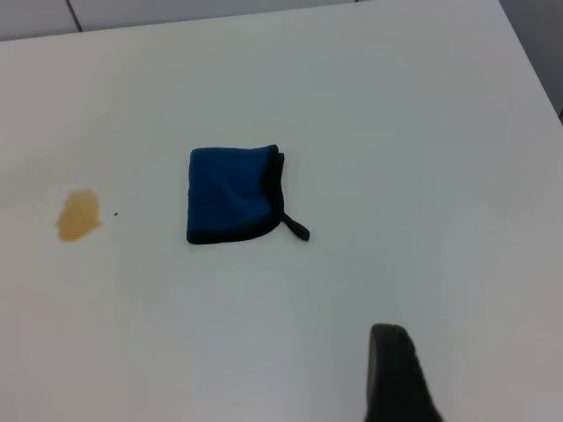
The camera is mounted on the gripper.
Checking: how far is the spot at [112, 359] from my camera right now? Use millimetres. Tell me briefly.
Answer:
Roughly 506 mm from the viewpoint.
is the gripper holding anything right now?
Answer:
no, nothing
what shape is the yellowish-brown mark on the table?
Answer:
an irregular, roundish blob
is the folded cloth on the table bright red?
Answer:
no, it's dark blue
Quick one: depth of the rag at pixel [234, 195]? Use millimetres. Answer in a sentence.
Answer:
The depth is 598 mm.
